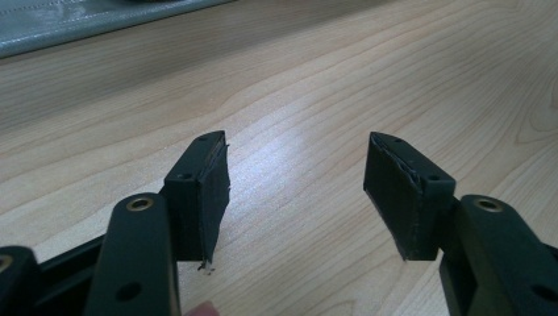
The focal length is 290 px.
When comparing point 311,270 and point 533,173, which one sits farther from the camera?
point 533,173

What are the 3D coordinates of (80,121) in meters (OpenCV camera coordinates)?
(-0.099, -0.018, 0.142)

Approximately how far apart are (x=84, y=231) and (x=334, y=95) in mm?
156

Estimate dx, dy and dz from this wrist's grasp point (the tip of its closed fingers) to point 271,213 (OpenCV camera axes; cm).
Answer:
(-0.8, 3.3, 3.6)

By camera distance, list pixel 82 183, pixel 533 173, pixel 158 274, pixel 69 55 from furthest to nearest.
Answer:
pixel 533 173 > pixel 69 55 > pixel 82 183 > pixel 158 274

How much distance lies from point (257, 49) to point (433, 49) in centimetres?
15.4

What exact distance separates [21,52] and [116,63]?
0.148 ft

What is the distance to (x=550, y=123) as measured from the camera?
23.2 cm

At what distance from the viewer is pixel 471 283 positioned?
66 millimetres

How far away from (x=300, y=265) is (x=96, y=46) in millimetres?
165

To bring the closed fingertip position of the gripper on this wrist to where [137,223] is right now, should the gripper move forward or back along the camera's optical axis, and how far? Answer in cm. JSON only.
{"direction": "back", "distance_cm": 4.1}

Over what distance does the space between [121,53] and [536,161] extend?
29.0cm

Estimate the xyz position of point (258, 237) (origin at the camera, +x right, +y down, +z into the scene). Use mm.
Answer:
(-10, 38, 137)

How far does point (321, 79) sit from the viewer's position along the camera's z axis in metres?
0.193

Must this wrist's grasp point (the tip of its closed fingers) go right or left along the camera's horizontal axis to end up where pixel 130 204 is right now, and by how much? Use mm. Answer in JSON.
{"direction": "left", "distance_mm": 43}

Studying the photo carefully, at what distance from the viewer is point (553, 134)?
0.225 m

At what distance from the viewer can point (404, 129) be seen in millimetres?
191

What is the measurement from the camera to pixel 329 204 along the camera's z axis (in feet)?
0.504

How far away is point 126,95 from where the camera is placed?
0.506 ft

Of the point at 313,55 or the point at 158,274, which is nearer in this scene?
the point at 158,274

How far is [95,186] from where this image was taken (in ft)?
0.428

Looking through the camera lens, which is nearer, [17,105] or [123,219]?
[123,219]

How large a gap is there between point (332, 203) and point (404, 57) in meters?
0.145

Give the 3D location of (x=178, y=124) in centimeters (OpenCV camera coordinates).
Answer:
(-5.4, -1.8, 15.4)

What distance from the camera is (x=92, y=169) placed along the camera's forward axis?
0.133 m

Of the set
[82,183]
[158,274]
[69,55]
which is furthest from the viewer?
[69,55]

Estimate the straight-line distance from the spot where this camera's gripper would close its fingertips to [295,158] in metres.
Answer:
0.054
